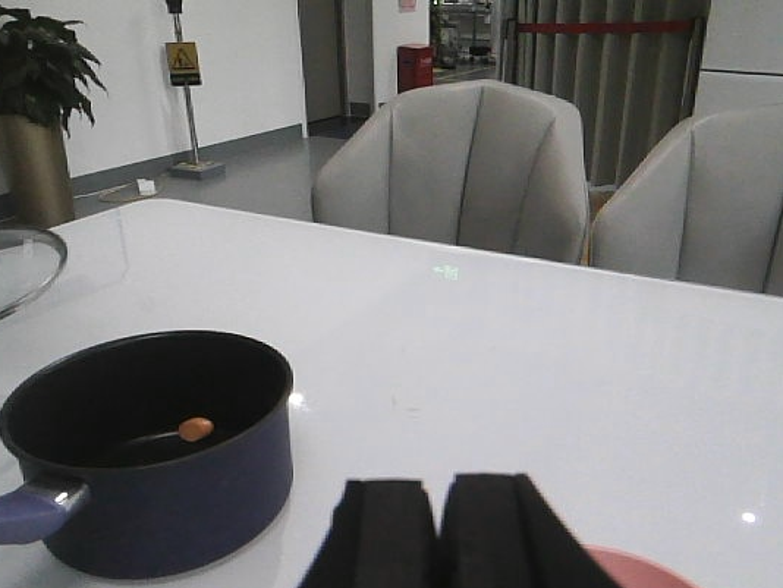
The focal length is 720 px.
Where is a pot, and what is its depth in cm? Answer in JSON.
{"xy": [126, 499], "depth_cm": 38.7}
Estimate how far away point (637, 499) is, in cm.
49.4
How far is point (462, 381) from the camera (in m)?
0.640
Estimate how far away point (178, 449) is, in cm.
53.6
